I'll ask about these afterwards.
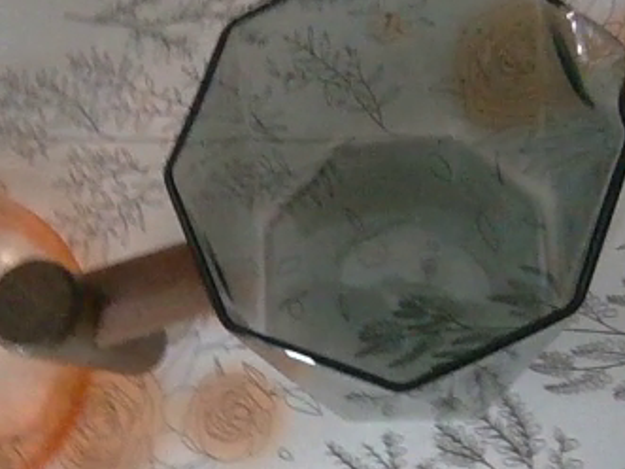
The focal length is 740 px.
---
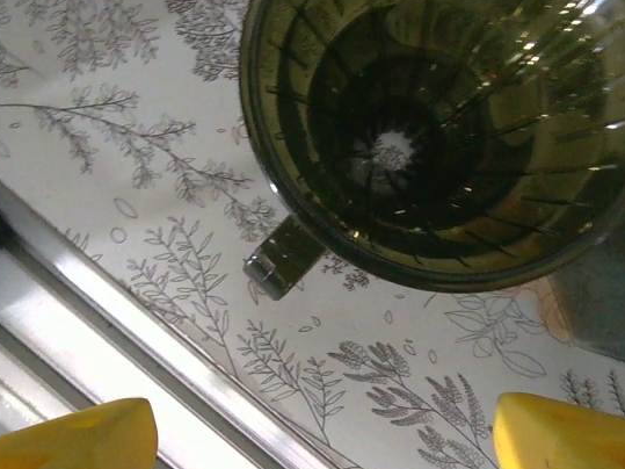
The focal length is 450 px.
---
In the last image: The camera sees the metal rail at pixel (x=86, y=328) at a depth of 183 mm.
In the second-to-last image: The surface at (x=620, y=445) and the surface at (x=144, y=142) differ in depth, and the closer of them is the surface at (x=620, y=445).
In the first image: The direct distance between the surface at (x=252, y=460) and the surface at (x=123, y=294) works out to 90 mm.
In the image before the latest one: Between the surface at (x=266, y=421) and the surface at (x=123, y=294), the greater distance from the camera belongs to the surface at (x=266, y=421).
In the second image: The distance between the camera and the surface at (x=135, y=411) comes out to 84 mm.
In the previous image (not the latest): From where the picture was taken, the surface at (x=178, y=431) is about 221 mm away.
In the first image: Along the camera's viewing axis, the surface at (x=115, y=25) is 264 mm out.
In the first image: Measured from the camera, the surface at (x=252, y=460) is 215 mm away.
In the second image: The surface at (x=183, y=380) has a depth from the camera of 183 mm.
